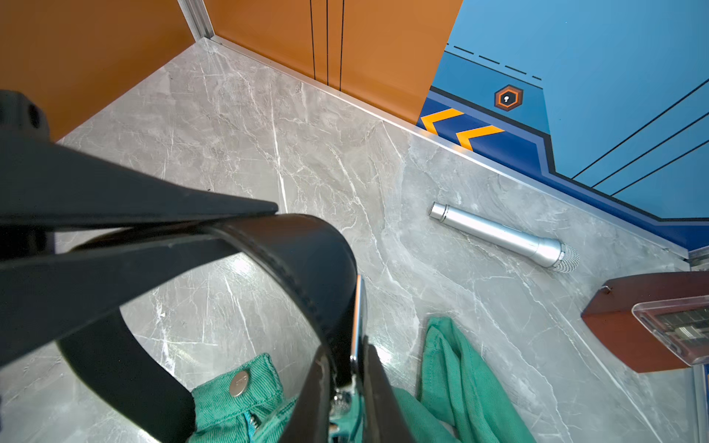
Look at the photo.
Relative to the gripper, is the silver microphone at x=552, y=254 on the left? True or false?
False

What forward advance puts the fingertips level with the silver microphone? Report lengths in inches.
~10.5 inches

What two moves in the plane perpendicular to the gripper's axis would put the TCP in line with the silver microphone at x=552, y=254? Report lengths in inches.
Right 12.7 inches; down 5.5 inches

